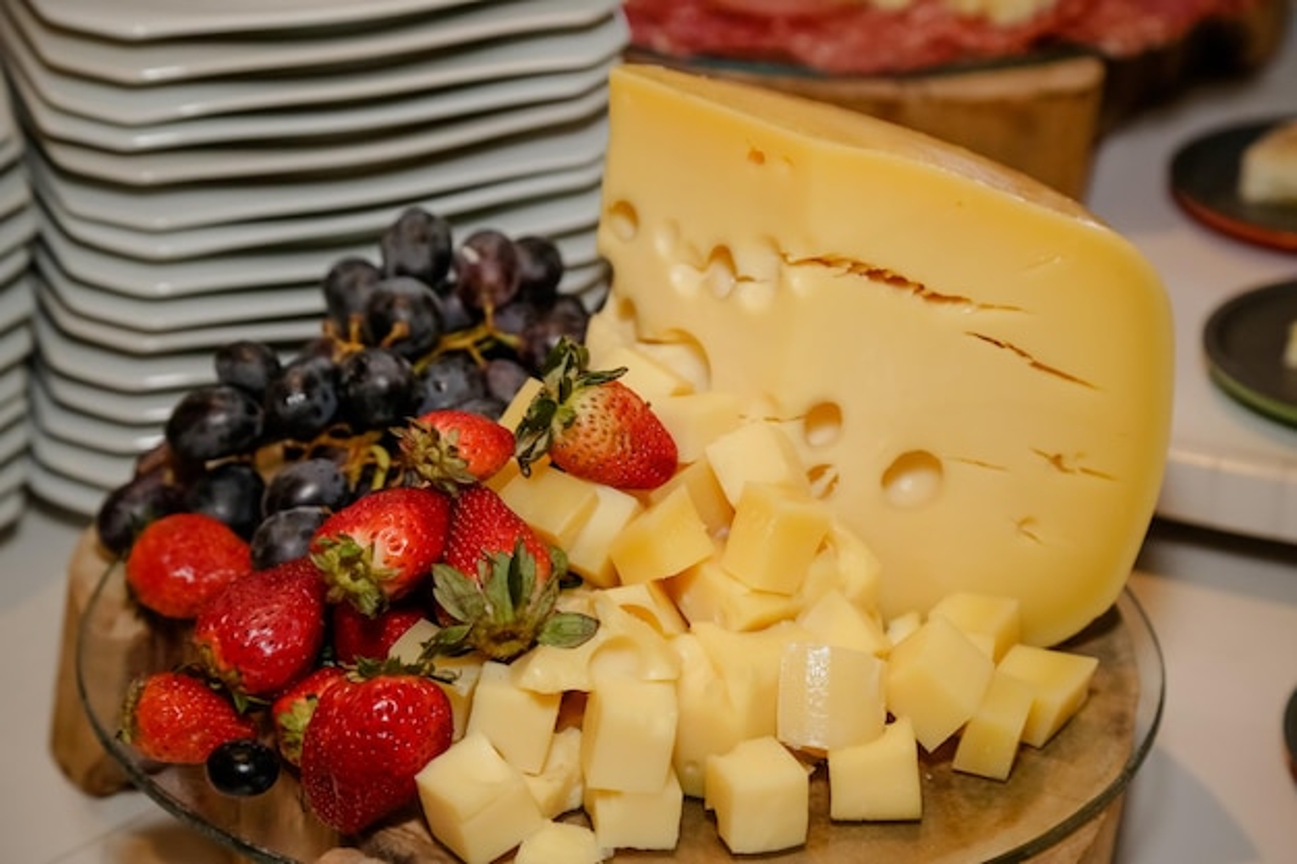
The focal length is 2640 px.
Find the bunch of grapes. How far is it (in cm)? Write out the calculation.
Location: (353, 386)
Edge pixels: (104, 543), (556, 249)
Apparent size = √((556 - 104)² + (543 - 249)²) = 539 px
Actual size ≈ 16.4 cm
Distance from the camera = focal length × actual size / apparent size = 2640 × 16.4 / 539 = 80.3 cm
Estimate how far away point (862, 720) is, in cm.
70.0
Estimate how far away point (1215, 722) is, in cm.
84.4
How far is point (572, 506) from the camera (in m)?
0.717
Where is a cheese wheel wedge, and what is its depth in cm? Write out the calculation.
Location: (900, 334)
Edge pixels: (610, 98), (1144, 529)
Apparent size = √((1144 - 610)² + (529 - 98)²) = 686 px
Actual size ≈ 19.1 cm
Distance from the camera = focal length × actual size / apparent size = 2640 × 19.1 / 686 = 73.5 cm
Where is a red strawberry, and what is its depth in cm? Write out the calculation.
Location: (500, 585)
Edge pixels: (460, 492), (527, 649)
Apparent size = √((527 - 460)² + (649 - 492)²) = 171 px
Actual size ≈ 4.4 cm
Distance from the camera = focal length × actual size / apparent size = 2640 × 4.4 / 171 = 67.9 cm
